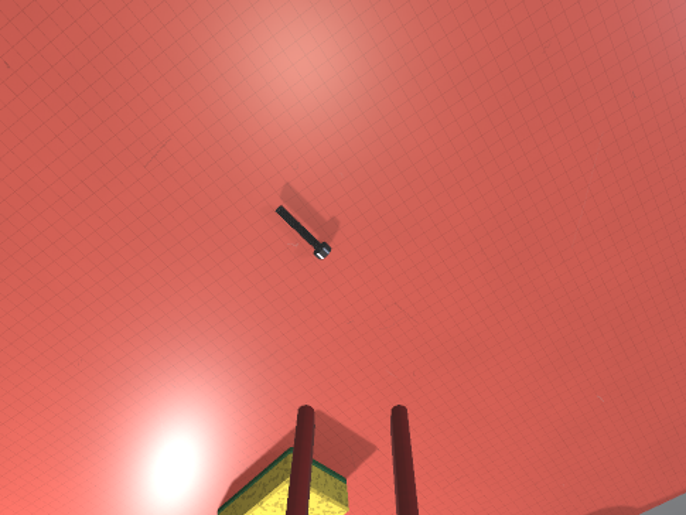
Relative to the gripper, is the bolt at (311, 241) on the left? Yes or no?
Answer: Yes
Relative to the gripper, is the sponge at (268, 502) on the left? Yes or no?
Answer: Yes
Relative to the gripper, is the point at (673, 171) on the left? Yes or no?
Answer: No
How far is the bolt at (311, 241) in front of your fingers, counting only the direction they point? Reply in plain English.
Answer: The forward distance from the fingertips along the tool axis to the bolt at (311, 241) is 20.1 centimeters.
